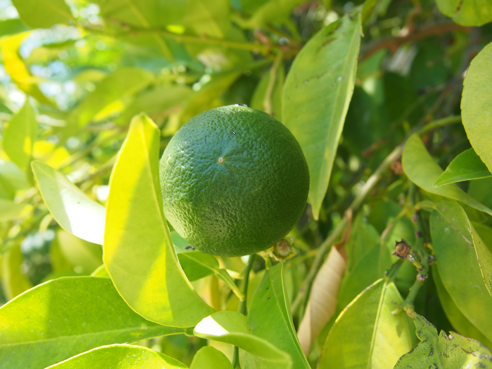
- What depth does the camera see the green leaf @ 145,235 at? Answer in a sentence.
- The depth is 17.7 cm.
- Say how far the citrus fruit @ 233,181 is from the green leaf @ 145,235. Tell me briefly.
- Around 4.4 cm, point to point.
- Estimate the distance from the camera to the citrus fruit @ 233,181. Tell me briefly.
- 20.1 cm or so.
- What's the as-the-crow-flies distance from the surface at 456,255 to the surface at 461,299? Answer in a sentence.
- I get 1.9 cm.
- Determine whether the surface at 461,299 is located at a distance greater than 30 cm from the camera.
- no
